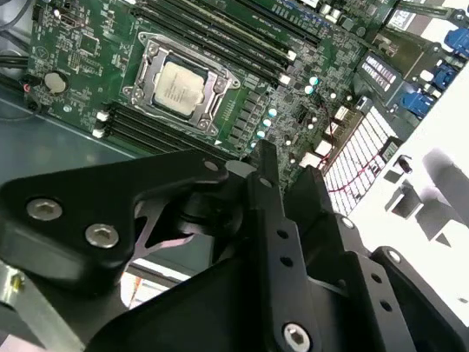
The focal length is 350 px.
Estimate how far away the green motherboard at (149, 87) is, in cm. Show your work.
True size ≈ 31.9 cm
Edges: (33, 87), (351, 87)
Size in pixels = 351 - 33 = 318 px
Depth = focal length * true size / size in pixels = 350 * 31.9 / 318 = 35.1 cm
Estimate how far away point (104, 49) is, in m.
0.32
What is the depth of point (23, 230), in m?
0.07
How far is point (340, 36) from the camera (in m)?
0.31
